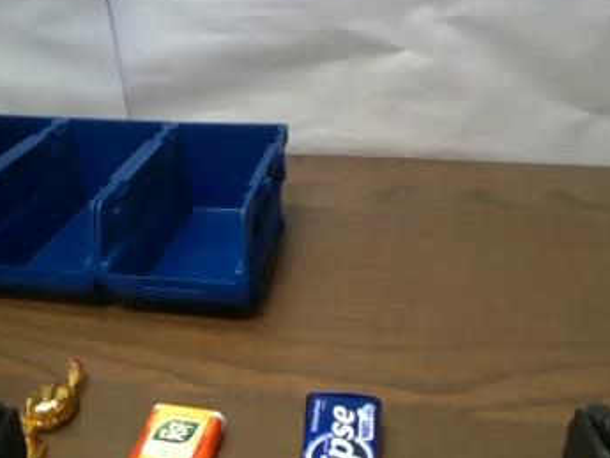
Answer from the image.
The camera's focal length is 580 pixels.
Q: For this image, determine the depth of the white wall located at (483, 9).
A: 53.2 centimeters
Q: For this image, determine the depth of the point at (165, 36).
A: 58.0 centimeters
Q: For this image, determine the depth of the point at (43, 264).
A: 44.0 centimeters
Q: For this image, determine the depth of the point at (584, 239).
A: 47.3 centimeters
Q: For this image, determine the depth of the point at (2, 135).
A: 51.5 centimeters
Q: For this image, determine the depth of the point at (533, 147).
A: 59.4 centimeters
